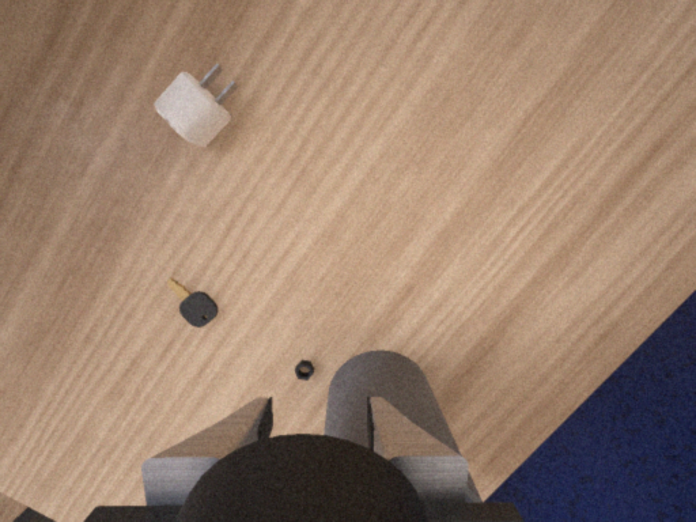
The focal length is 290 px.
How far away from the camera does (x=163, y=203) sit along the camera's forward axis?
0.667 ft

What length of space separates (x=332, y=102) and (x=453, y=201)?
106mm

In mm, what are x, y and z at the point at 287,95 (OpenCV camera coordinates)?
(-40, -109, 190)

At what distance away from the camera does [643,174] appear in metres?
0.20

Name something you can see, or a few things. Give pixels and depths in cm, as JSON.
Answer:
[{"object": "nut", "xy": [305, 374], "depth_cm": 22.5}, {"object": "key", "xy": [195, 305], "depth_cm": 21.3}, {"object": "charger", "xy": [195, 106], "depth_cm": 16.5}]

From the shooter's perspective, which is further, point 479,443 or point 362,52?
point 479,443

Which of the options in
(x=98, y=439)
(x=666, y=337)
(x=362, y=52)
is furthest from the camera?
(x=666, y=337)

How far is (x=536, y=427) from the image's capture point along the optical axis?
23.7cm

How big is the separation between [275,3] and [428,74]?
0.11 m

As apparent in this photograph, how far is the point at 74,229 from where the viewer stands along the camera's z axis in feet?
0.68

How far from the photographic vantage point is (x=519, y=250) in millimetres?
209

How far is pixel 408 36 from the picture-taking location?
0.601 feet

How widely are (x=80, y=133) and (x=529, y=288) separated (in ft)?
1.09

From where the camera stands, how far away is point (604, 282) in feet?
0.70

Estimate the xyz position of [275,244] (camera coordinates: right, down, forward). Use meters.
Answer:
(-0.053, -0.012, 0.208)

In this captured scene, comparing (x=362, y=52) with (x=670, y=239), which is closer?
(x=362, y=52)

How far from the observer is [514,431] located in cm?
23.7

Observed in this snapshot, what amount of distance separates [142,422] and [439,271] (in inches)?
10.57
